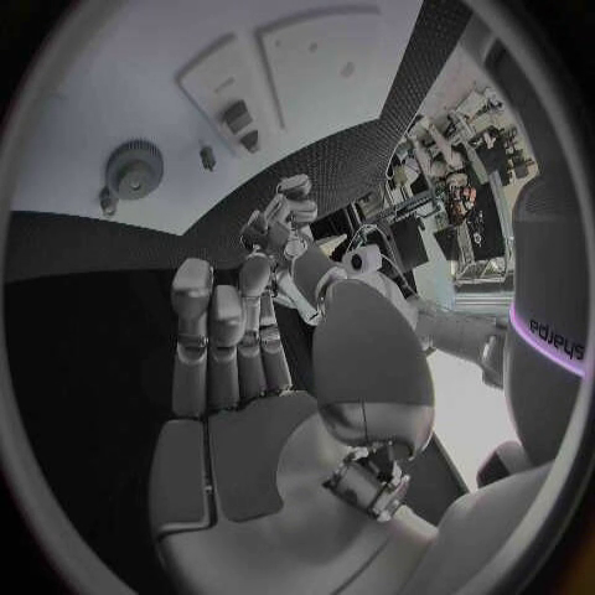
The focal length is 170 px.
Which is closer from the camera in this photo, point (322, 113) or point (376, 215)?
point (322, 113)

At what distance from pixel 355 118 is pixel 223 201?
9.44 inches

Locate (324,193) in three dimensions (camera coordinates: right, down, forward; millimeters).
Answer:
(84, -226, 415)

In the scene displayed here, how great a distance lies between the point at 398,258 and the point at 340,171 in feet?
2.830

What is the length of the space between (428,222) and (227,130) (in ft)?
9.902

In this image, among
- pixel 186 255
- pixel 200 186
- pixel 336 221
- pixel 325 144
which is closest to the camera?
pixel 200 186

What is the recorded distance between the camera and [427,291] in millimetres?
2145

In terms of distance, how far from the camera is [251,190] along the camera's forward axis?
0.269 m

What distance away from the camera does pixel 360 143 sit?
249 mm

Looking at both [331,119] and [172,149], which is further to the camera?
[331,119]

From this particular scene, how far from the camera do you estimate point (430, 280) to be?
6.899 ft

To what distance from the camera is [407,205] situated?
90.1 centimetres

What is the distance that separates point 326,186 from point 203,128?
32.6cm

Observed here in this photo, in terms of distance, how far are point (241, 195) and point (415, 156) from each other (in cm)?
122.3

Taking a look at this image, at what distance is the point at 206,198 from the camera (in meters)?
0.225

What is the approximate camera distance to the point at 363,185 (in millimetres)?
453

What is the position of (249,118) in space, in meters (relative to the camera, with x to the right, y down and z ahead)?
(-0.039, -0.130, 0.114)

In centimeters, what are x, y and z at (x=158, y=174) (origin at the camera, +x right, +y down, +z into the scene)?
(-13.9, -10.1, 11.8)

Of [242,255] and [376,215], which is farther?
[376,215]

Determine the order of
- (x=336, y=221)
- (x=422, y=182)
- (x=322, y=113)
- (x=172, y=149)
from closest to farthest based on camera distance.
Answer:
(x=172, y=149)
(x=322, y=113)
(x=422, y=182)
(x=336, y=221)

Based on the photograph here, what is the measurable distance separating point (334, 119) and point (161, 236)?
31.3 centimetres

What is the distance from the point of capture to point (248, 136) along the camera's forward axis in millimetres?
147

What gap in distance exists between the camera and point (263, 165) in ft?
0.727
